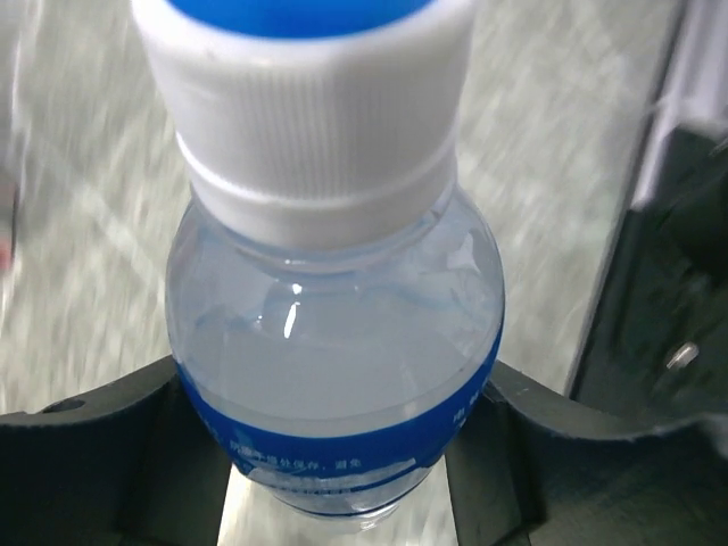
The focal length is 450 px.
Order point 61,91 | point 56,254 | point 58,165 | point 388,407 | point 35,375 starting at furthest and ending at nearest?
point 61,91 → point 58,165 → point 56,254 → point 35,375 → point 388,407

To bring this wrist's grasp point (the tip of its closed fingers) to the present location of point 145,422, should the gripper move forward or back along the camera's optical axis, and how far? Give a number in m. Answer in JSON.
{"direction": "back", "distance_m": 0.074}

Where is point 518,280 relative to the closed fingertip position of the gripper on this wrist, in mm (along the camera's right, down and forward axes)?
(110, -15, 150)

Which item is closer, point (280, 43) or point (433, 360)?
point (280, 43)

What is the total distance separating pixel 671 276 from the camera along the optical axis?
0.293 meters

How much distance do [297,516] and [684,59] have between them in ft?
1.502

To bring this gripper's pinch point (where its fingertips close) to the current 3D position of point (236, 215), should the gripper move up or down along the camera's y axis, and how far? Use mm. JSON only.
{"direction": "up", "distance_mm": 25}

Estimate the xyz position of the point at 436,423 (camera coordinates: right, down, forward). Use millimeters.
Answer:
(12, 25, 74)

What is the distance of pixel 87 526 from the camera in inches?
2.54

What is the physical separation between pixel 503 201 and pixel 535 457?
0.921 ft

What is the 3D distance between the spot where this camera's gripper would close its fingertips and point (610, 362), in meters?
0.209

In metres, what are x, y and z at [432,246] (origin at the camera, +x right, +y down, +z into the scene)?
(0.011, -0.005, 0.068)

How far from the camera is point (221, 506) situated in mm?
115

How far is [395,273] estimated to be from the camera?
65 millimetres

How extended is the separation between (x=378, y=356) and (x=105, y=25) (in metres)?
0.429

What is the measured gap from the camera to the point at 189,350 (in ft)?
0.247

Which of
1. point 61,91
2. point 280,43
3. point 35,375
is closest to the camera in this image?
point 280,43

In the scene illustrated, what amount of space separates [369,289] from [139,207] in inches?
11.60

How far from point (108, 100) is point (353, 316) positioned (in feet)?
1.196

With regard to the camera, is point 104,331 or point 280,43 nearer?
point 280,43

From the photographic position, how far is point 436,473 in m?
0.256

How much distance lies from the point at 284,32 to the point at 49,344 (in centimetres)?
30.7

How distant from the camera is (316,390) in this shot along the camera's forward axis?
0.065 m

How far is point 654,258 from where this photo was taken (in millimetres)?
298

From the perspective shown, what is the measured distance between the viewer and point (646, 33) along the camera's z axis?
382 millimetres

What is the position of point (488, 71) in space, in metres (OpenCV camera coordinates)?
(0.103, -0.167, 0.361)
